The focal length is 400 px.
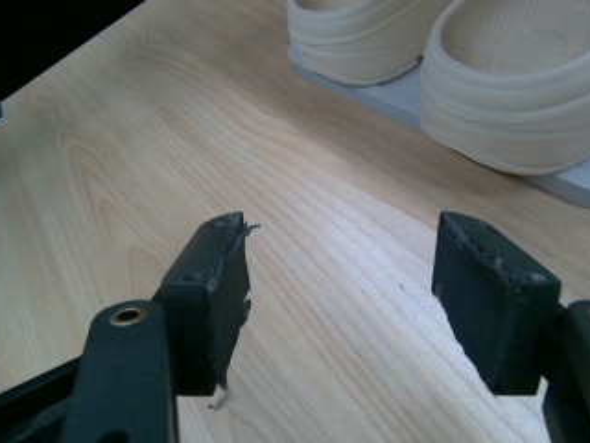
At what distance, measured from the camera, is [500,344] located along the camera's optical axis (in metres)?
0.07

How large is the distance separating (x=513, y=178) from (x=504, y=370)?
149mm

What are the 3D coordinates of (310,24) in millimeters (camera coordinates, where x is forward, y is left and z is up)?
(224, -9, 110)

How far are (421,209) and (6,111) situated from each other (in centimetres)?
44.5

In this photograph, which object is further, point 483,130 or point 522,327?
point 483,130

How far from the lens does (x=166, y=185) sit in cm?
27.8

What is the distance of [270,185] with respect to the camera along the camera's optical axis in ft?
0.81

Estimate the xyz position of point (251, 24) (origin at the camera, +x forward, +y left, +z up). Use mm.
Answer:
(362, 39, 177)

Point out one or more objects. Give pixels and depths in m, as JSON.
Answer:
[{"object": "beige slippers", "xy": [554, 76], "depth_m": 0.141}]

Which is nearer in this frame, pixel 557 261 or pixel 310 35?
pixel 557 261

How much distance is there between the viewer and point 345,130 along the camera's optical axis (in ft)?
0.82

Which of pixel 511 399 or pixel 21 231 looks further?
pixel 21 231

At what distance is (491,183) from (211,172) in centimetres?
17.1

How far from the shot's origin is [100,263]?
0.26 meters

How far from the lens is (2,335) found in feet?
0.83

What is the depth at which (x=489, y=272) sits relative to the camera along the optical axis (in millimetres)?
75

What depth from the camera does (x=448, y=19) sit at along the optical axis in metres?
0.18

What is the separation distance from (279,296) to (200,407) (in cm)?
6.2
